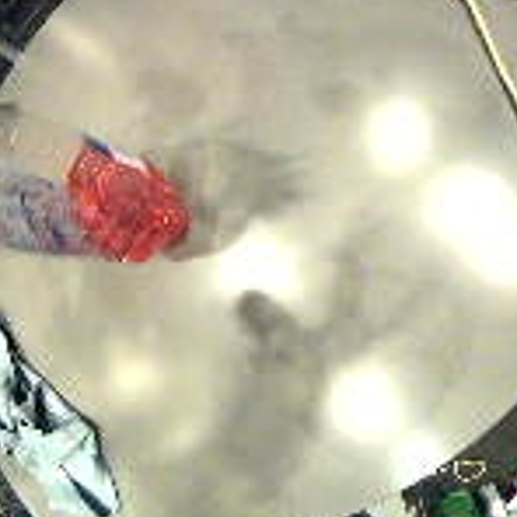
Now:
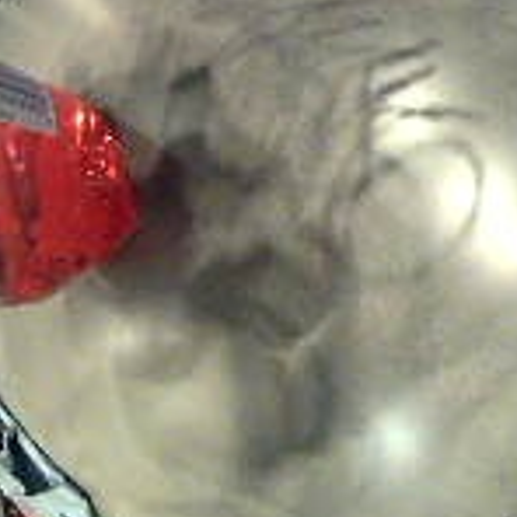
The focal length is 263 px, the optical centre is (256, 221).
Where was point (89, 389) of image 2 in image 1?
[110, 309]
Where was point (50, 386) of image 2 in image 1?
[81, 321]
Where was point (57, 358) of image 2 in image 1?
[90, 295]
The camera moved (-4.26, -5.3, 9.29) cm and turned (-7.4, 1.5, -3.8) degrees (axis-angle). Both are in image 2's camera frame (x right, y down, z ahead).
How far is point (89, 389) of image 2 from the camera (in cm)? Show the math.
In image 1: (110, 309)
Lens distortion: too large to triangulate
Depth: about 11.5 cm
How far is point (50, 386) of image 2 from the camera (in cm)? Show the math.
In image 1: (81, 321)
Lens distortion: too large to triangulate
Depth: about 12.7 cm
